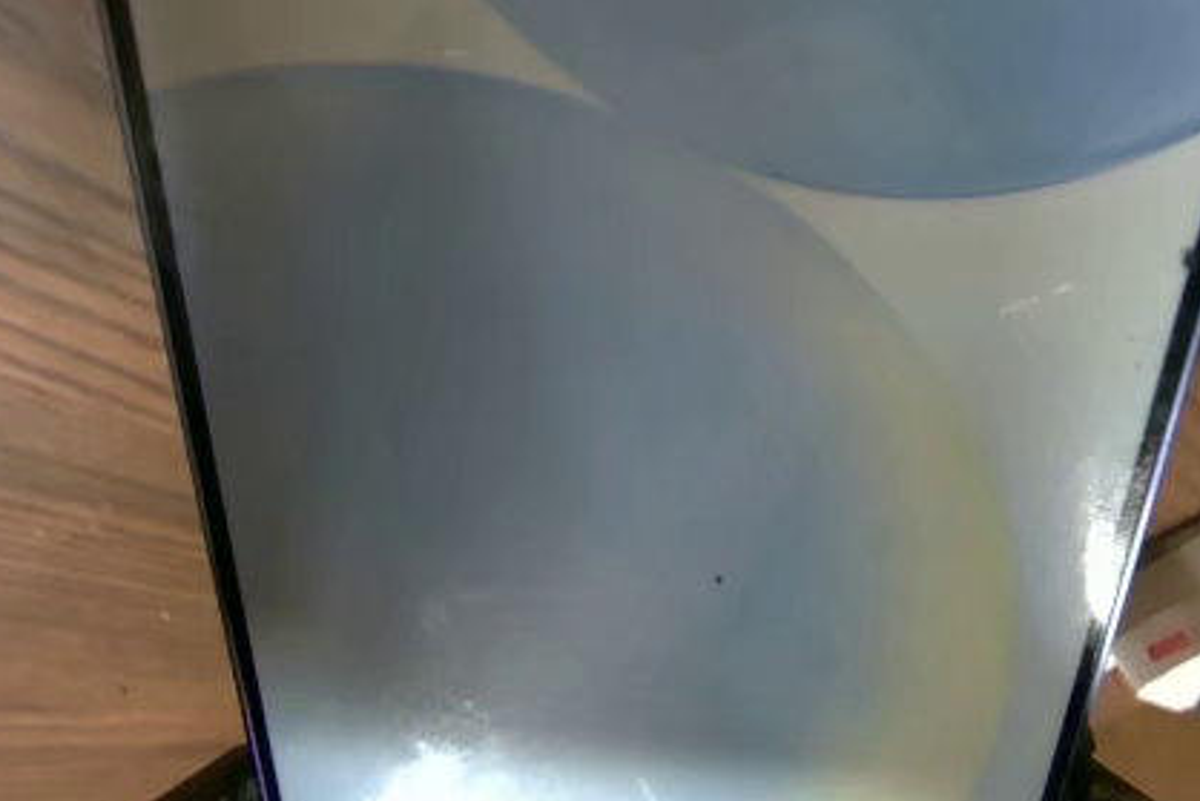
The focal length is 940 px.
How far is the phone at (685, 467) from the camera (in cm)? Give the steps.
Real size: about 7.5 cm
Edge pixels: (193, 467), (1161, 467)
Apparent size = 1161 - 193 = 968 px
Depth = focal length * real size / apparent size = 940 * 7.5 / 968 = 7.3 cm
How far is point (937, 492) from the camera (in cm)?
7.4
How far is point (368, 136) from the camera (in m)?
0.063
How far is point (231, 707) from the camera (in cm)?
25.8
